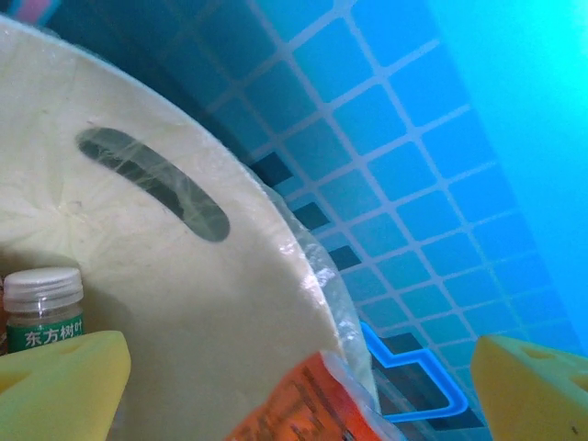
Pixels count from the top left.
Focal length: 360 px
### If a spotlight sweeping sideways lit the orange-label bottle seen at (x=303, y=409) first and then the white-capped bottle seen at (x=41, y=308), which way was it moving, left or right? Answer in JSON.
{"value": "left"}

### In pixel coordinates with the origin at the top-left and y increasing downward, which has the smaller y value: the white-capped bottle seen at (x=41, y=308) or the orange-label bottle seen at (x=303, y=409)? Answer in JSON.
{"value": "the white-capped bottle"}

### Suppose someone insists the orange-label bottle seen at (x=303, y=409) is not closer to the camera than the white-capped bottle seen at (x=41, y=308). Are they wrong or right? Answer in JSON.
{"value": "wrong"}

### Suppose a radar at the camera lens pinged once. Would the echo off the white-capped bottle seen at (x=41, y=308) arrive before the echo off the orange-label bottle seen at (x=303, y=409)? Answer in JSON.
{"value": "no"}

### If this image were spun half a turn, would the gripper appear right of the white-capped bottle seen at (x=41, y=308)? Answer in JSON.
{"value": "no"}

